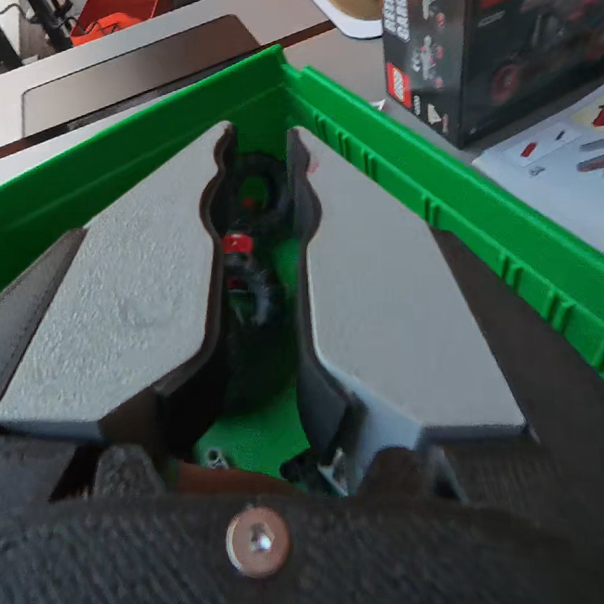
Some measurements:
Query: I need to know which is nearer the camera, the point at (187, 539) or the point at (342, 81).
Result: point at (187, 539)
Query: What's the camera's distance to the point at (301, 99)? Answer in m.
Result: 0.305
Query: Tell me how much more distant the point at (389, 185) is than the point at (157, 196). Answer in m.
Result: 0.173
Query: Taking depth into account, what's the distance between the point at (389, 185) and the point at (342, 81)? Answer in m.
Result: 0.210
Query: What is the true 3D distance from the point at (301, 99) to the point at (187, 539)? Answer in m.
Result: 0.291
